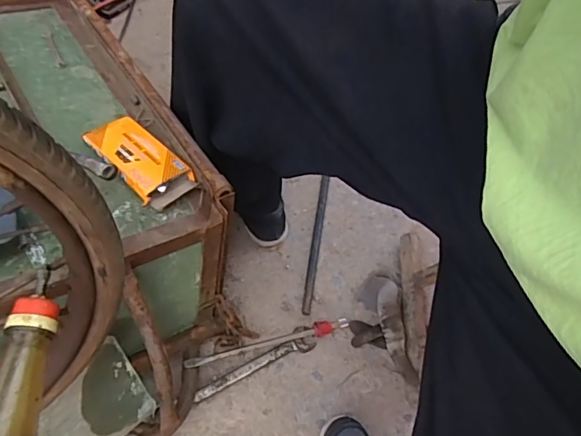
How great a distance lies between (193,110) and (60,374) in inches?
13.81

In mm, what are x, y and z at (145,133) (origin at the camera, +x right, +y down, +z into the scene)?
(-202, -118, 675)

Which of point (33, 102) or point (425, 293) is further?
point (425, 293)

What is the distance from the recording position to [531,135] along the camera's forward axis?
331mm

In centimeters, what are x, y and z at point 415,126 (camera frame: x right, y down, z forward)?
(12.2, -8.9, 47.3)

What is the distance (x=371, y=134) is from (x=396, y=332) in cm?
41.4

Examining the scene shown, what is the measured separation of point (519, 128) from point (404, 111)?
151mm

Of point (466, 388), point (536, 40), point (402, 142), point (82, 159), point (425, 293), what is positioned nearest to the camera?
point (536, 40)

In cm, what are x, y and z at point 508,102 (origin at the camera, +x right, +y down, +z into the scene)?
(15.2, -8.0, 33.7)

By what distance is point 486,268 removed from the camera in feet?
1.438

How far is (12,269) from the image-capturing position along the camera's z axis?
0.528 metres

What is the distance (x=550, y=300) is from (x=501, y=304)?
98 millimetres

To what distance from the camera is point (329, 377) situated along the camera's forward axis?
2.555 ft

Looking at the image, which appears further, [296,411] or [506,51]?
[296,411]

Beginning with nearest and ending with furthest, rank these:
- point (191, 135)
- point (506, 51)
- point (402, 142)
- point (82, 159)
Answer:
point (506, 51), point (402, 142), point (82, 159), point (191, 135)

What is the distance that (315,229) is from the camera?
0.938 m

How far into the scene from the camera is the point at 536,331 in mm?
400

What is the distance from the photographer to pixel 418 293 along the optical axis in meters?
0.838

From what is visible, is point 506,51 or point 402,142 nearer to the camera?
point 506,51

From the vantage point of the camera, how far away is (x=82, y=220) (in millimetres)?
350

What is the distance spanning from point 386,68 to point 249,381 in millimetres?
528

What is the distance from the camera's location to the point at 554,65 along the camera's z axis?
0.969 feet

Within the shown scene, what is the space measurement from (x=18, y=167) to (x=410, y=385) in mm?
655
